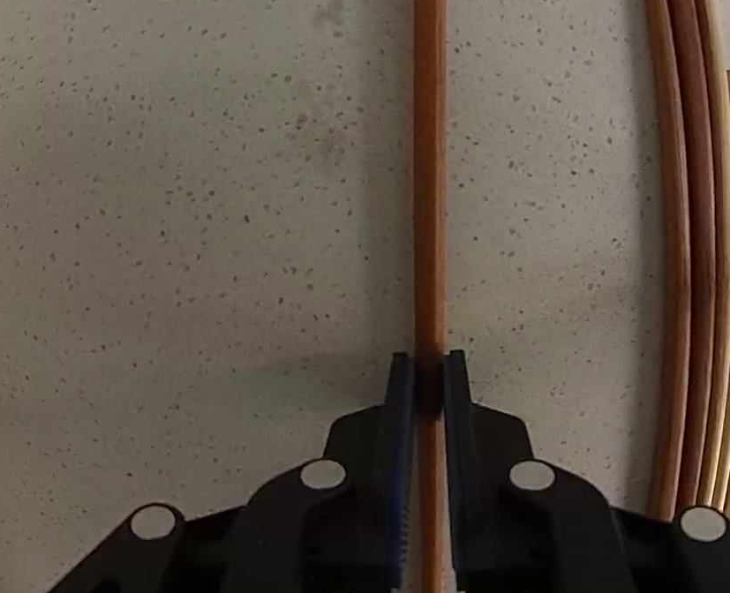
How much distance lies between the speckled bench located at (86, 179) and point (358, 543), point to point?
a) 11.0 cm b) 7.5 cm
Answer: a
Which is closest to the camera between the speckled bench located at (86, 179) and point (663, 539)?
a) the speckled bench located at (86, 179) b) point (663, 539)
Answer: b
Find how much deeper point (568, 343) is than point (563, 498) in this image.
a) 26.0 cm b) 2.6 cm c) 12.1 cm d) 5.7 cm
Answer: d
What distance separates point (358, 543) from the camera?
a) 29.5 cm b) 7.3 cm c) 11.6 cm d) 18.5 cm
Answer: b
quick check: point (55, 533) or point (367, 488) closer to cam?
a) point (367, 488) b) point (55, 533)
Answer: a
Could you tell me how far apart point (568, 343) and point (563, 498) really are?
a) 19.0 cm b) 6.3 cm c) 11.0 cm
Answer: b
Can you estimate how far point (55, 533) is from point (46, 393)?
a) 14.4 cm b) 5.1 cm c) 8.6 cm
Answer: b
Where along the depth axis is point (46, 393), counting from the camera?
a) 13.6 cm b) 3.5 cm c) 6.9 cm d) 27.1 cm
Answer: a
